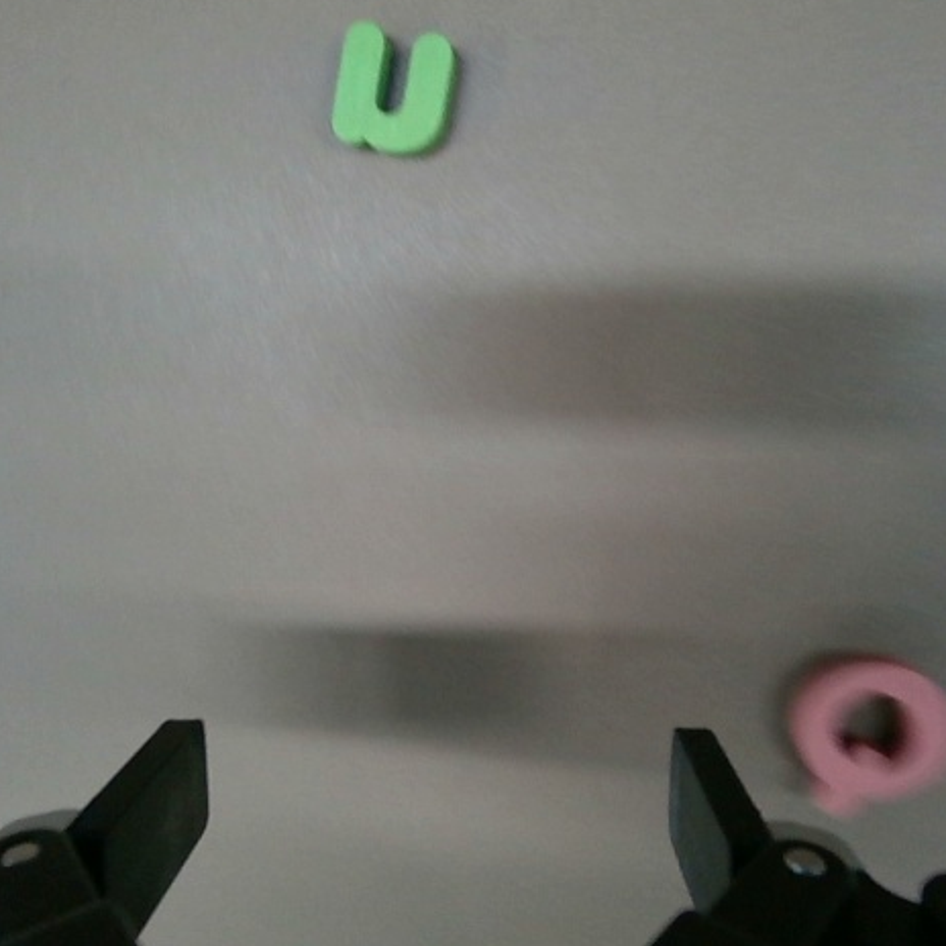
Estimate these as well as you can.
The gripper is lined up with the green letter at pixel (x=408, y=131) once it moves 0.7 cm to the left and 13.3 cm up.
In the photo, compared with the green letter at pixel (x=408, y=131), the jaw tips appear lower.
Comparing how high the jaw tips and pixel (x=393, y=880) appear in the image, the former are higher.
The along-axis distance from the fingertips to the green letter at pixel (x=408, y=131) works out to 1.6 cm.
